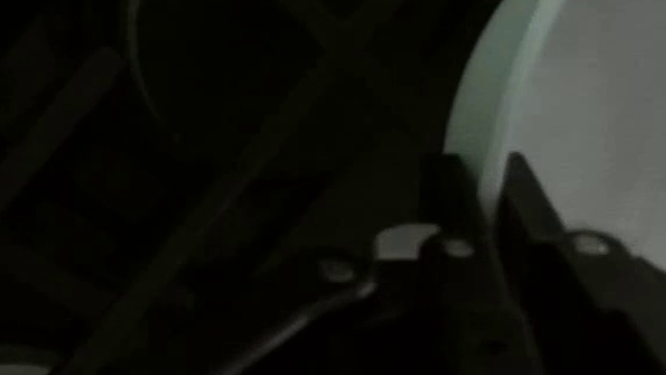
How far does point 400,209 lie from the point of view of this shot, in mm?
323 millimetres
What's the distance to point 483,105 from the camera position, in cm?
16.1 centimetres
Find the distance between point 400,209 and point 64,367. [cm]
13.8 centimetres
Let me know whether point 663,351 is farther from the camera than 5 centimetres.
yes
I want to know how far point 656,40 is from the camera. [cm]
20.5 centimetres
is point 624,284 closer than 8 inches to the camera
yes
